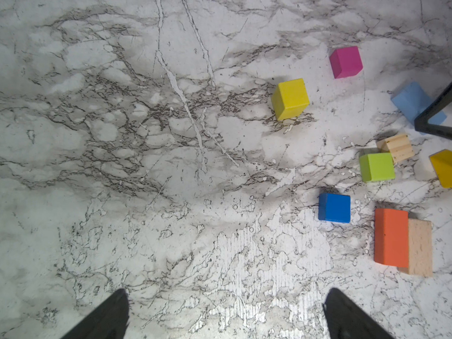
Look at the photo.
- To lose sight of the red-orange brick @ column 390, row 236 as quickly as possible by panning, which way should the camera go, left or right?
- left
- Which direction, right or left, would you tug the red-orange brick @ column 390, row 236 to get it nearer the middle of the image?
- left
